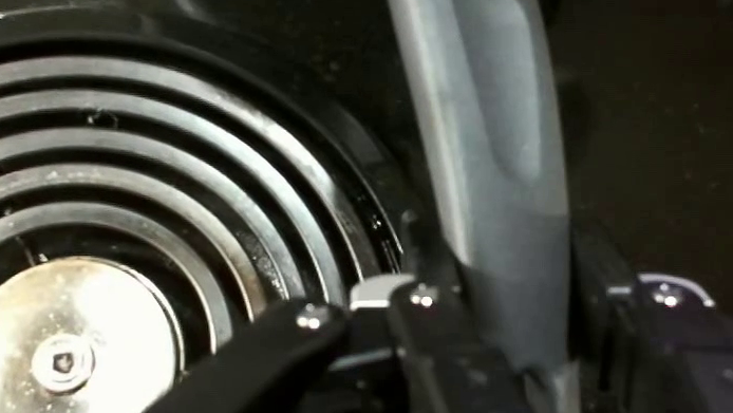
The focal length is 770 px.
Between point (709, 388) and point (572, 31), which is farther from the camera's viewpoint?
point (572, 31)

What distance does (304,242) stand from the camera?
0.790ft

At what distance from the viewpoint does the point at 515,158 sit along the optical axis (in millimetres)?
164

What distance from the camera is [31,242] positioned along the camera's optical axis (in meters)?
0.23

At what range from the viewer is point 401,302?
0.13m

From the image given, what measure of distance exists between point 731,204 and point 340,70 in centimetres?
14.7

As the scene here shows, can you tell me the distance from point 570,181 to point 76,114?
16.6 centimetres

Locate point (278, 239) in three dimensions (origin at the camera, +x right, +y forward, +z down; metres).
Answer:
(-0.027, 0.239, 0.010)

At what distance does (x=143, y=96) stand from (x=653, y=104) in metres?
0.18

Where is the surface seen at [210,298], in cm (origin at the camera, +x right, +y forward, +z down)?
(-4.6, 23.1, 2.7)

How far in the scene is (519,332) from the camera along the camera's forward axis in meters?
0.16

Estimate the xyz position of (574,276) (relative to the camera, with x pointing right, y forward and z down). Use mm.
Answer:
(42, 156, 14)

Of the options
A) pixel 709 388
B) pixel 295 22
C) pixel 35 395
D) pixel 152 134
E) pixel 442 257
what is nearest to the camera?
pixel 709 388

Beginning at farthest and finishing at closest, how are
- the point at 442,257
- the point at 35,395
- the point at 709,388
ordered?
the point at 35,395 → the point at 442,257 → the point at 709,388

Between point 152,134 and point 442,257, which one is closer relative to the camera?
point 442,257

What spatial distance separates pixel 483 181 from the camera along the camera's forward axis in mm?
160

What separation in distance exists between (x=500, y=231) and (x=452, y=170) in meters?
0.02

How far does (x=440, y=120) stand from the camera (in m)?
0.16

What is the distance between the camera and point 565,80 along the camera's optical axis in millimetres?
279

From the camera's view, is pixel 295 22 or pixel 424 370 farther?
pixel 295 22

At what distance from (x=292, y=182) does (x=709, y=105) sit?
0.516ft

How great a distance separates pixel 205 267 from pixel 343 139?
0.202 feet

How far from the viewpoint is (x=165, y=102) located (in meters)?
0.24
